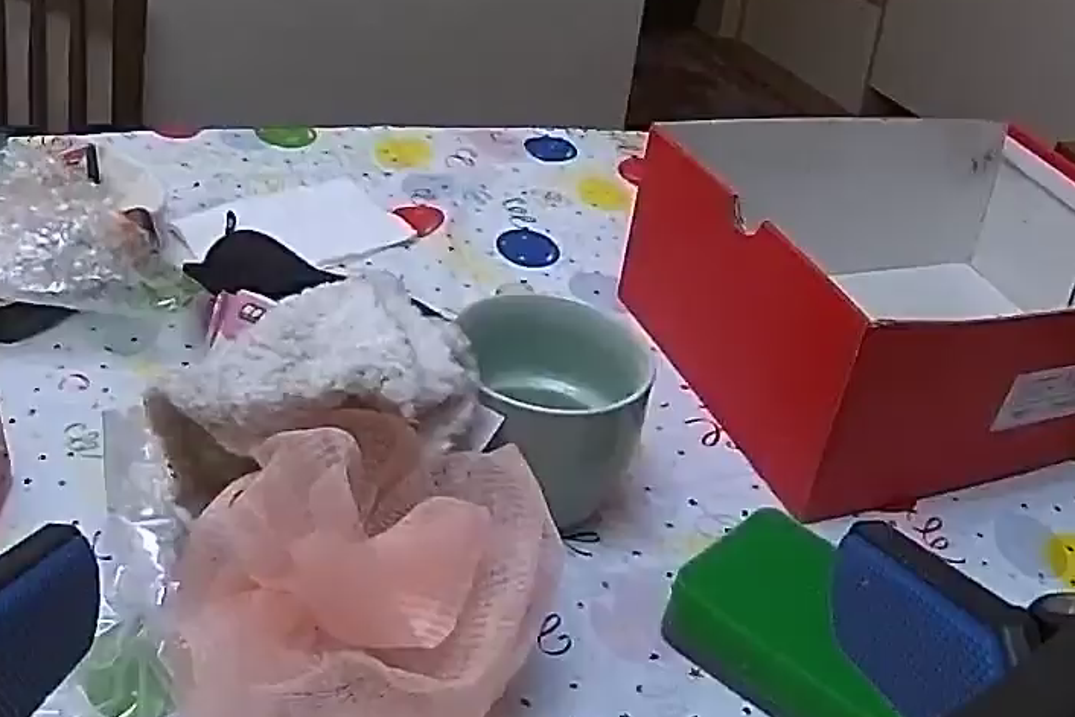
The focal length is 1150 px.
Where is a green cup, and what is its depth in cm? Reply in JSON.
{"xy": [567, 372], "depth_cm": 51.9}
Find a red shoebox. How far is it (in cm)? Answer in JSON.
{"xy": [1023, 350], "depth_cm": 48.2}
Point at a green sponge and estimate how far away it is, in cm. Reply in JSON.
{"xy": [752, 605], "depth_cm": 41.3}
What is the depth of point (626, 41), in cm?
167.6
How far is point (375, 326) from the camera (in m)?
0.42
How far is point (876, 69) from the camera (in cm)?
288.8
